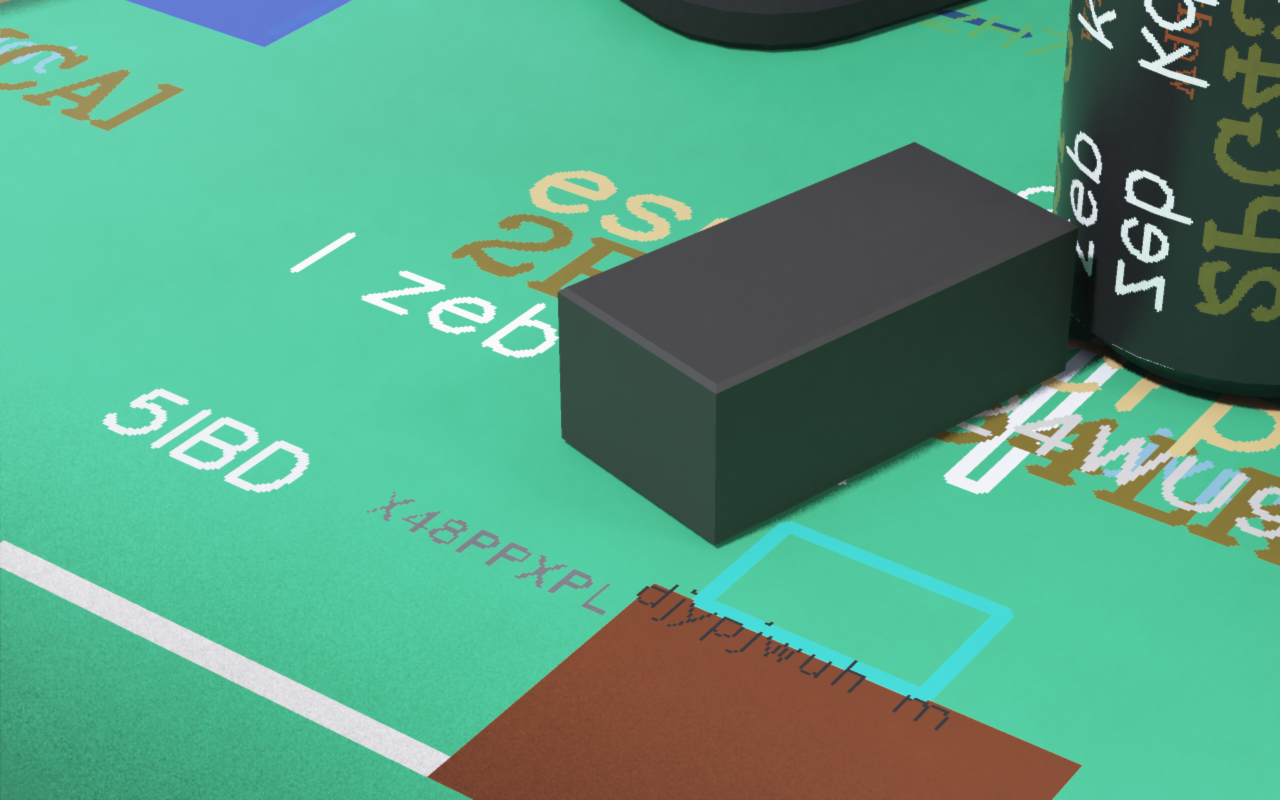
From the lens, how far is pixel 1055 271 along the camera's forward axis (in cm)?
39.0

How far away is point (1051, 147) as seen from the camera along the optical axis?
462 mm

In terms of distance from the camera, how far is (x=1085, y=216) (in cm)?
39.5

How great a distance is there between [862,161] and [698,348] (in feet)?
0.348

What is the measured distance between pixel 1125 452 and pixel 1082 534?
2.1 centimetres

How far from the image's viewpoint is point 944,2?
19.83 inches

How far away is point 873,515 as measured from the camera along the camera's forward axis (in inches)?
14.72

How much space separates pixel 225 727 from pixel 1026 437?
122 millimetres

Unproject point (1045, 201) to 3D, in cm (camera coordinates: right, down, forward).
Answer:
(6.6, -3.2, 44.6)

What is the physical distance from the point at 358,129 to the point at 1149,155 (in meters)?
0.149

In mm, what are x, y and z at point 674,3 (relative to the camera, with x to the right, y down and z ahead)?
(6, -71, 494)

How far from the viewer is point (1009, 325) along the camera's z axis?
0.389m

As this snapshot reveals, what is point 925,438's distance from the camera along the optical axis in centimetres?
38.7

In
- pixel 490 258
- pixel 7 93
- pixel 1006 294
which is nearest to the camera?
pixel 1006 294

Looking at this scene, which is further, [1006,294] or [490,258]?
[490,258]

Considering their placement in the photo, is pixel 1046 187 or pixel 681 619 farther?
pixel 1046 187

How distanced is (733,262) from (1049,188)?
0.294 feet

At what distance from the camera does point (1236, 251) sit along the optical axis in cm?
37.9

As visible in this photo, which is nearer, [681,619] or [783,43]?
[681,619]

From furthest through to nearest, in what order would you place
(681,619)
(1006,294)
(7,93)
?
(7,93) > (1006,294) > (681,619)

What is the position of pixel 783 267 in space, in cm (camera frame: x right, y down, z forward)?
(2.0, -1.8, 37.9)

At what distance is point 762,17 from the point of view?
1.601 ft
